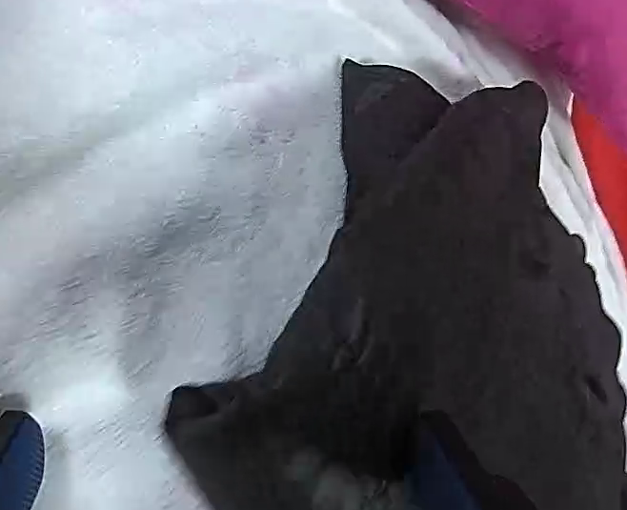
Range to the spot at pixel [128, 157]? 15.3 centimetres
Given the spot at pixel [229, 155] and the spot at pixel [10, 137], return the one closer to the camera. The spot at pixel [10, 137]
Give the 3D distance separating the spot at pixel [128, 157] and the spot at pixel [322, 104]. 10.2 centimetres
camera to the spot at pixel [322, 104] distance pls 23.2 centimetres
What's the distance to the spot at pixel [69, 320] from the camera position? 12.9 centimetres
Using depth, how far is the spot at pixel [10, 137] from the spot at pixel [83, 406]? 6.8 centimetres
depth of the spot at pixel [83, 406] 12.7 centimetres
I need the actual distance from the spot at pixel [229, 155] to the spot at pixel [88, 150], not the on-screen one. 5.2 centimetres
